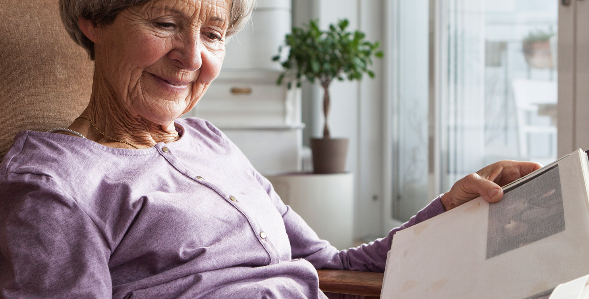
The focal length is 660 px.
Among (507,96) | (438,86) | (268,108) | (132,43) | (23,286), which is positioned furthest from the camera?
(268,108)

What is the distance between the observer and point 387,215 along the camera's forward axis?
348cm

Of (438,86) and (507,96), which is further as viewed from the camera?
(438,86)

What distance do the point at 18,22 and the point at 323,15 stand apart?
254cm

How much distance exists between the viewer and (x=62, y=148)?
0.84 metres

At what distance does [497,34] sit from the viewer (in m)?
2.26

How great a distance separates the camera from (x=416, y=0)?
313cm

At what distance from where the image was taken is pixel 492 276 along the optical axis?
722 mm

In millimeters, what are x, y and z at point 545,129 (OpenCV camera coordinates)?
(724, -57, 1955)

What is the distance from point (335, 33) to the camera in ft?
9.91

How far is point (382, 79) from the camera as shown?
11.5 feet

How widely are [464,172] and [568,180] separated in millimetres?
1833

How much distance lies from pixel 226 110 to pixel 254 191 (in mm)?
2148

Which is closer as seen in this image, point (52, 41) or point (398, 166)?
point (52, 41)

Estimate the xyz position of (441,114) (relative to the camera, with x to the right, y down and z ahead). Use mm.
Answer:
(589, -139, 2695)

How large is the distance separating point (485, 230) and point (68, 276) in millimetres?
495

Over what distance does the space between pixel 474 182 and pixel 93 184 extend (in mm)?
510

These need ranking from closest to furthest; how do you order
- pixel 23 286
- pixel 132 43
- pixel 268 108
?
1. pixel 23 286
2. pixel 132 43
3. pixel 268 108

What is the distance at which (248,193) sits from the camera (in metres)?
1.02

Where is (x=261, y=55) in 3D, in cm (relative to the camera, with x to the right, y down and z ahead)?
(-16, -46, 324)

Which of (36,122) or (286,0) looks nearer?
(36,122)

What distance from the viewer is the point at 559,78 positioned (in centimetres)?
177

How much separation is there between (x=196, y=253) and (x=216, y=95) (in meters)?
2.34
